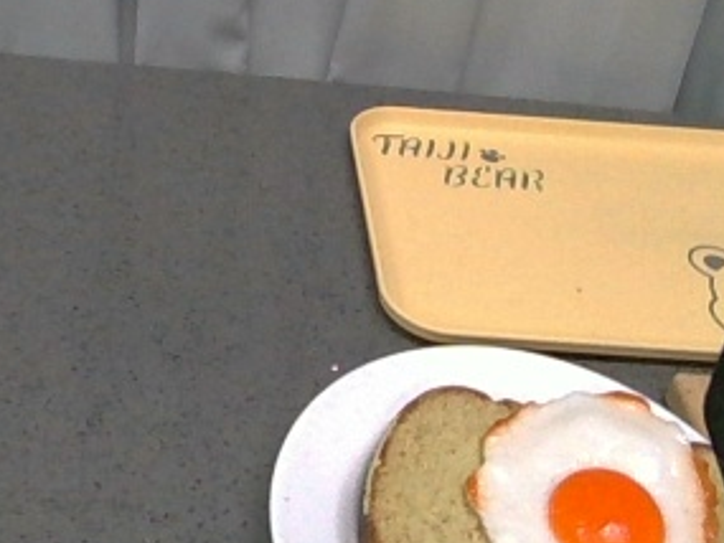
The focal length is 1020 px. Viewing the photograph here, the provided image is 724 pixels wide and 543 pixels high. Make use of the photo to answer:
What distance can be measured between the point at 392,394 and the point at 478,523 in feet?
0.291

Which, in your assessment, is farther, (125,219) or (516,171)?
(516,171)

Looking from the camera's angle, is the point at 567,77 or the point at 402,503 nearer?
the point at 402,503

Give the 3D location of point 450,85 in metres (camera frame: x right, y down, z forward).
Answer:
(0.064, -0.138, 0.762)

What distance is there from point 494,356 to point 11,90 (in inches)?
15.31

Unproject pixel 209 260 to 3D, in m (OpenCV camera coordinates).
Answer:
(-0.085, -0.006, 0.563)

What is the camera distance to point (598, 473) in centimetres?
39.4

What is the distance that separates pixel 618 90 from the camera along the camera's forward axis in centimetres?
77.8

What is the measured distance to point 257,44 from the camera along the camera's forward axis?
0.735m

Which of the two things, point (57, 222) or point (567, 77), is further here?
point (567, 77)

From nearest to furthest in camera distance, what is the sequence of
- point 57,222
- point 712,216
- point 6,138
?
point 57,222 < point 6,138 < point 712,216

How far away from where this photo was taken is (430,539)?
0.388 metres

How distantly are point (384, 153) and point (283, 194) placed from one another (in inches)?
3.43

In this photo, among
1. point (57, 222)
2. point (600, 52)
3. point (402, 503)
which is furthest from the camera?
point (600, 52)

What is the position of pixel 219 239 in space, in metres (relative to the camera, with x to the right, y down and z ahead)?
(-0.082, -0.018, 0.579)

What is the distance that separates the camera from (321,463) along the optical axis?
1.401 ft

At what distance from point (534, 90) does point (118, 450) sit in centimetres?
45.6

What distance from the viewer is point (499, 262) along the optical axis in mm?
603

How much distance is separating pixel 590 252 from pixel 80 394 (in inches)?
12.40

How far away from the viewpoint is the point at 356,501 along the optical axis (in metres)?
0.420

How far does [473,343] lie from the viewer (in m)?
0.541

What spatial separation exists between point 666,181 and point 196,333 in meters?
0.353

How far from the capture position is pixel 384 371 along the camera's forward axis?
47.3 centimetres
